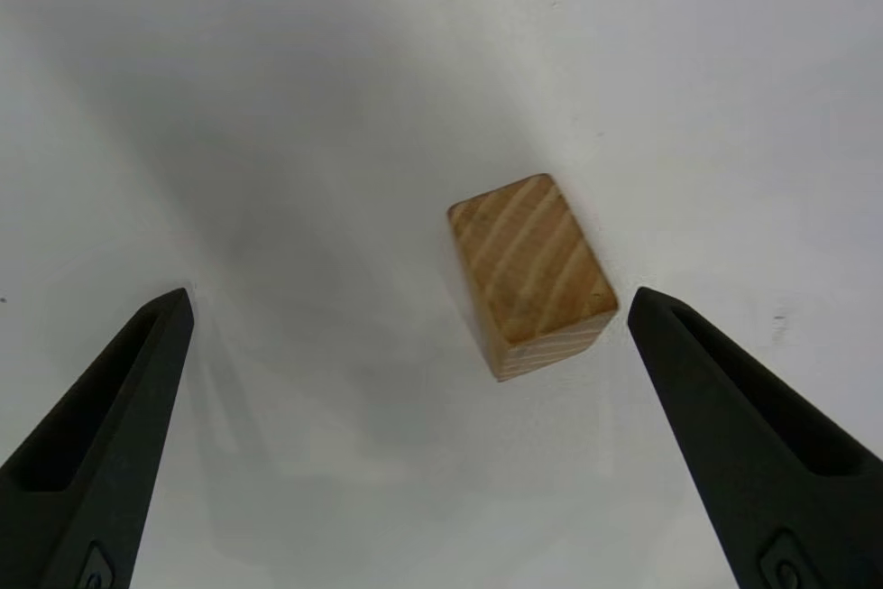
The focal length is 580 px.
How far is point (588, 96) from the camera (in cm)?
12.4
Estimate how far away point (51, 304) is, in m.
0.127
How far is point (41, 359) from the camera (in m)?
0.132
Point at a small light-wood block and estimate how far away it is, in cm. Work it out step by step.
Location: (542, 291)
Endpoints: (472, 294), (592, 252)
Span in the image = √((592 - 472)² + (294 - 252)²) = 127 px
Real span ≈ 2.7 cm
Distance from the camera = focal length × real span / span in the image = 580 × 2.7 / 127 = 12.3 cm
